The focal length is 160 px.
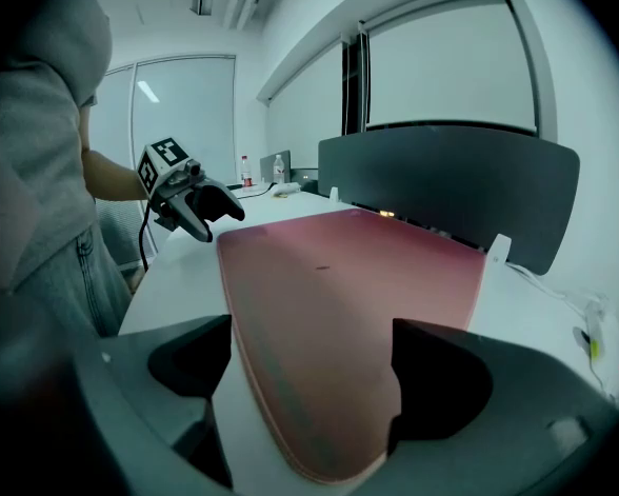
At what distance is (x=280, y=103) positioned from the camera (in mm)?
1172

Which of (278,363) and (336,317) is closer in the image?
(278,363)

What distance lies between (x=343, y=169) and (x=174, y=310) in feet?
1.974

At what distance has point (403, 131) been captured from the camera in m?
0.307

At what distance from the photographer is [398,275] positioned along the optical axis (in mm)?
198

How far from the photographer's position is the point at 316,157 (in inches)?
38.18

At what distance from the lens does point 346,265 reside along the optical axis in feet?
0.731

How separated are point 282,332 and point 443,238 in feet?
1.252

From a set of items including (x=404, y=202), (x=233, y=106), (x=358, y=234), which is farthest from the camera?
(x=233, y=106)

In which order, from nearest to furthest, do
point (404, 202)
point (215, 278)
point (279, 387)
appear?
point (279, 387) < point (215, 278) < point (404, 202)

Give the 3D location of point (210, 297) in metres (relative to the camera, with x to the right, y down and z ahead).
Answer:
(-0.120, 0.060, 0.169)

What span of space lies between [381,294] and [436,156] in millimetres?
336

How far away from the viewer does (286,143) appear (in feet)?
4.129

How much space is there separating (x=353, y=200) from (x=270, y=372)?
1.794 feet

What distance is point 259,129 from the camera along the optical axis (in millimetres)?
1486

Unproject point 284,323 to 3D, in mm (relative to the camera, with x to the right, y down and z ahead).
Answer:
(-23, 71, 141)

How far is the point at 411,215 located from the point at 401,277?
0.255 metres

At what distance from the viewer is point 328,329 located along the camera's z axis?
13.5cm

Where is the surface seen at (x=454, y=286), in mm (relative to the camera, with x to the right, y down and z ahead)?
(194, 54, 167)

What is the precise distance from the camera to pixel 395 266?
0.711 feet

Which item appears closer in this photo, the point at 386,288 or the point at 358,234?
the point at 386,288

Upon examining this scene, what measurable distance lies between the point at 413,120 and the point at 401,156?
334 mm

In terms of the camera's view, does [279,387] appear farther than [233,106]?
No
